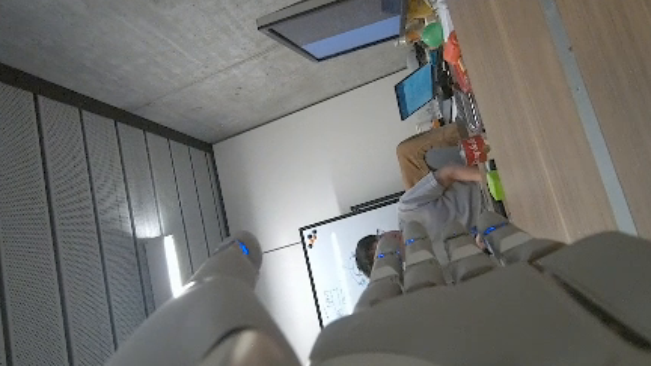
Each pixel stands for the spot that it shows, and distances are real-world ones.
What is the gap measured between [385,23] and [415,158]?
832mm

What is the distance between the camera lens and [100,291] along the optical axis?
4.772 feet

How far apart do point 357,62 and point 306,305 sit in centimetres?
149.5

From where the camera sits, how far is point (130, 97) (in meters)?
1.81

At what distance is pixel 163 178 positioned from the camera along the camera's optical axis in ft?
6.65

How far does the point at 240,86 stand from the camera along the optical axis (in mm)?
1985

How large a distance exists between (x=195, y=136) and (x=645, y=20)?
2518 mm

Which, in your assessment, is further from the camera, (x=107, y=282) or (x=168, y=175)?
(x=168, y=175)

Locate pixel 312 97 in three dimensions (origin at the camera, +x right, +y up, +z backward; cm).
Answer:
(-8.7, 53.7, -234.0)

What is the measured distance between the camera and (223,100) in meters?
2.08

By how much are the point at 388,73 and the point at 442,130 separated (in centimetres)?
75.1

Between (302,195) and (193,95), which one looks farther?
(302,195)

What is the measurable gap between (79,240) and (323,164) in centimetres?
143.1

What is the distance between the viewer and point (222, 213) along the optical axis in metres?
2.49

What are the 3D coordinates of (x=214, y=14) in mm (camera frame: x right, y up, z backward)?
(-459, 640, -1435)

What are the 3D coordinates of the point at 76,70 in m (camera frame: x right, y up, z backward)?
(-1.098, 0.453, -1.515)

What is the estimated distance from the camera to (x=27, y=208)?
50.91 inches

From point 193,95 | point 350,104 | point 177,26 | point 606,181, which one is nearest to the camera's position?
point 606,181

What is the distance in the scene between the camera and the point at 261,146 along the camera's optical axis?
8.203 ft

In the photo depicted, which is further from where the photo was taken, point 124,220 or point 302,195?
point 302,195

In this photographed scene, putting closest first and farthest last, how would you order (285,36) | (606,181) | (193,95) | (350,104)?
(606,181) → (285,36) → (193,95) → (350,104)

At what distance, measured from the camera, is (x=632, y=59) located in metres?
0.18

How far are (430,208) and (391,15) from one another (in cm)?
80.1
